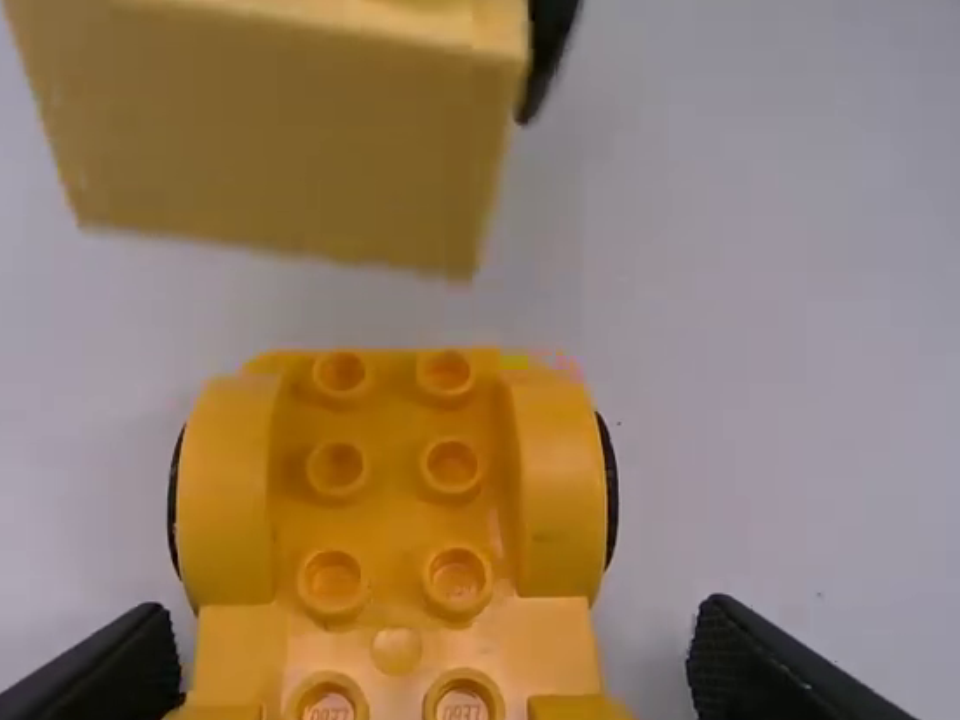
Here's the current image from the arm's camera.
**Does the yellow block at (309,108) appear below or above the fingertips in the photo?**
above

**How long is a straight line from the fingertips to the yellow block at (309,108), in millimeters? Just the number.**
75

